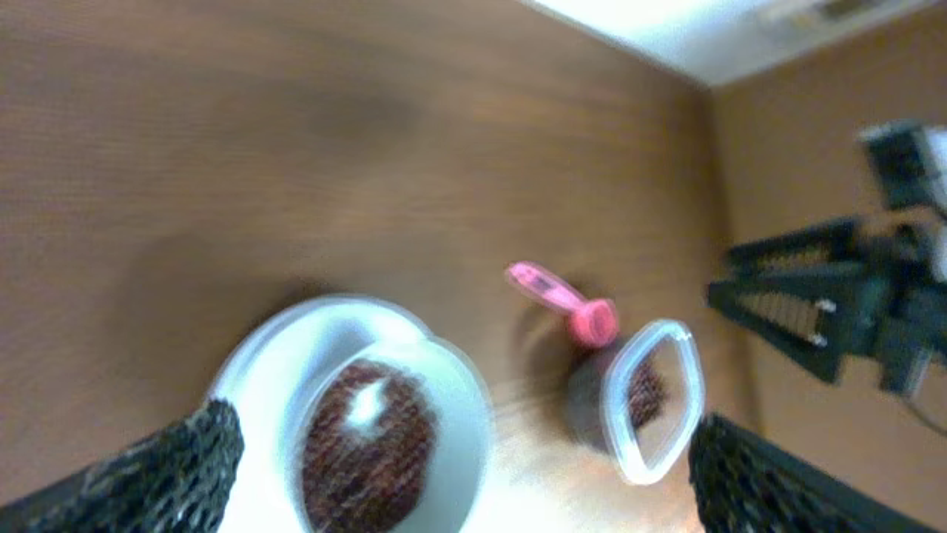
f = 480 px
the pink scoop fingertip range: 17.0 inches.
